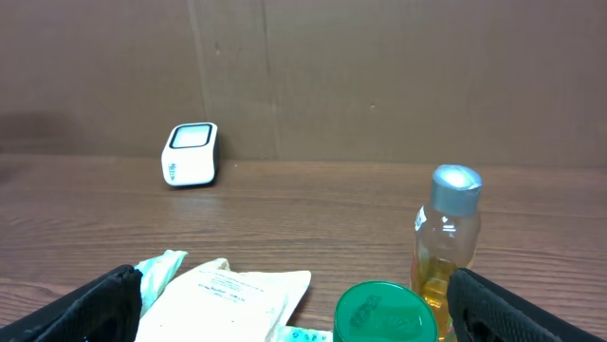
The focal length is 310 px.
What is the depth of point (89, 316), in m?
0.072
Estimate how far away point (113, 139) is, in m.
0.724
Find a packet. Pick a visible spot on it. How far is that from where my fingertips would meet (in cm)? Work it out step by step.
Where the fingertips would meet: at (300, 282), depth ≈ 9.5 cm
Packet: at (218, 305), depth ≈ 27.0 cm
Forward = object depth - fingertip depth = 27.0 - 9.5 = 17.5 cm
Right of the fingertips ≈ -7.2 cm
Down from the fingertips ≈ 8.5 cm
Distance = sqrt(forward^2 + right^2 + down^2) = sqrt(17.5^2 + (-7.2)^2 + 8.5^2) = 20.7 cm
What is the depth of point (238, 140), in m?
0.660
